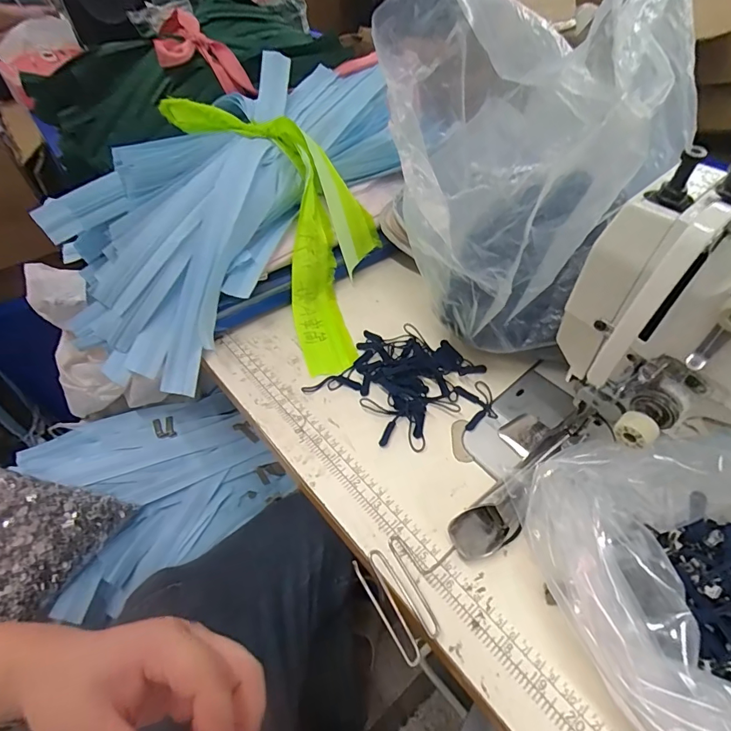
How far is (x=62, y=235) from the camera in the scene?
404mm

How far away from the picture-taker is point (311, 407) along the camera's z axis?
40.5 centimetres

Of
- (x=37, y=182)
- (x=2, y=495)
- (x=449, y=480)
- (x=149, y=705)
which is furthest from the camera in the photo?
(x=37, y=182)

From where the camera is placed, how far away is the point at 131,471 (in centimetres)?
56.9

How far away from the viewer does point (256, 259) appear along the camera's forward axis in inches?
17.51

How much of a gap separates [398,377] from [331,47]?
16.68 inches

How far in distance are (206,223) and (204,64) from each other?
0.22 metres

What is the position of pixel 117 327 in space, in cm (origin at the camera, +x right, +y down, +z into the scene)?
(-23.4, -3.6, 40.1)

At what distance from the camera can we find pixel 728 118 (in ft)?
3.11

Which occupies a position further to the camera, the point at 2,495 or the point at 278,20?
the point at 278,20

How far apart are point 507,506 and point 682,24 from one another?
0.33 metres

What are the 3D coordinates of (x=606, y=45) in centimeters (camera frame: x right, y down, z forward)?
(13.2, -17.5, 23.3)

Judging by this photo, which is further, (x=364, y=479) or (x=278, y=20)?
(x=278, y=20)

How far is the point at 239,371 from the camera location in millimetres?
430

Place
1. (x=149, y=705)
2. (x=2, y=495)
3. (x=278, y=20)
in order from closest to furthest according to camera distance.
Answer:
(x=149, y=705)
(x=2, y=495)
(x=278, y=20)

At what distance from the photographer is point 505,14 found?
0.833ft

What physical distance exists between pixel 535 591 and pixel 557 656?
0.04 m

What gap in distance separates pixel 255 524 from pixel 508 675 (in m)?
0.36

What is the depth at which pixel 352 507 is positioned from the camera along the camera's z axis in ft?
1.14

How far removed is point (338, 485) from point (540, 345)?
0.21m

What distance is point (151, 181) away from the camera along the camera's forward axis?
0.39m

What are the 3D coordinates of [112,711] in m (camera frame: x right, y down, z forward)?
(-0.130, 0.178, 0.220)

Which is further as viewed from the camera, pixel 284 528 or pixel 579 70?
pixel 284 528
